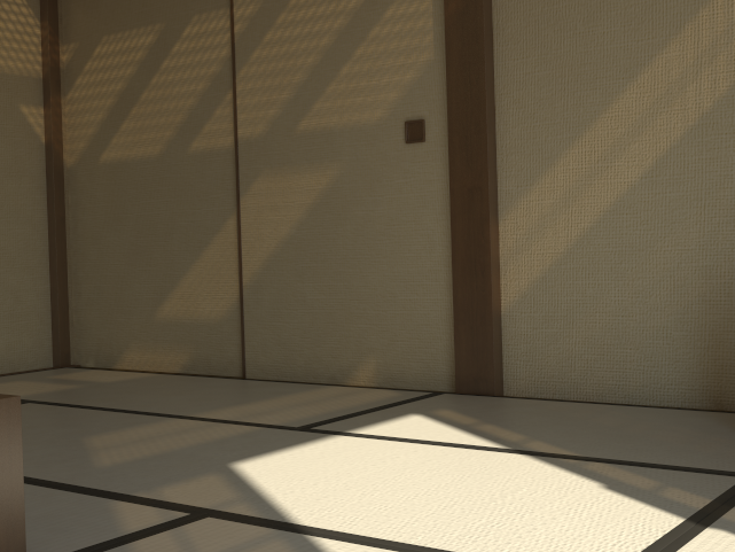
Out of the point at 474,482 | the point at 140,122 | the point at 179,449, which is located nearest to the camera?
the point at 474,482

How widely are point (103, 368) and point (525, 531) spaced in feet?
13.1

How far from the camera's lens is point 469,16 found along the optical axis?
425cm

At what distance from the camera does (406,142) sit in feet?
14.9

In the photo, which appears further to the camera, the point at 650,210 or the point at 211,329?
the point at 211,329

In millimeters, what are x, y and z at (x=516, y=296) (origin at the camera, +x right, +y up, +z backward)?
(620, -86, -4263)

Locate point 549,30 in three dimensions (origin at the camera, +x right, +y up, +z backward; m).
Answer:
(0.74, 0.99, -4.13)

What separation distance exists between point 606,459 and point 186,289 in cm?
300

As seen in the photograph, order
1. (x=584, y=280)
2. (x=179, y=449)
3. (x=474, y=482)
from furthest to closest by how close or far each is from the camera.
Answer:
(x=584, y=280) > (x=179, y=449) > (x=474, y=482)

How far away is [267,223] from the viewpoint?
504cm

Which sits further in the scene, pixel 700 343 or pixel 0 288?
pixel 0 288

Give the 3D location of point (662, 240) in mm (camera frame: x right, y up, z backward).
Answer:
(1119, 135, -3902)

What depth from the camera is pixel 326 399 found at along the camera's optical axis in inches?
168

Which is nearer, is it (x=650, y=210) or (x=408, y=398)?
(x=650, y=210)

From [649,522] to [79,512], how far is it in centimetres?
135

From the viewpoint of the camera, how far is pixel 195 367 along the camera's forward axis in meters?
5.40

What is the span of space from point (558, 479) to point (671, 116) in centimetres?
173

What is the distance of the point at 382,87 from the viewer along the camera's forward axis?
461 cm

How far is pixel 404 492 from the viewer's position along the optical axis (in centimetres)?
261

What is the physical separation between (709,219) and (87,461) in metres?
2.36

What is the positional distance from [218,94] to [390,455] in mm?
2727

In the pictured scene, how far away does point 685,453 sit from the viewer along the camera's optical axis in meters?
3.00

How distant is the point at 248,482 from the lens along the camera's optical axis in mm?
2777
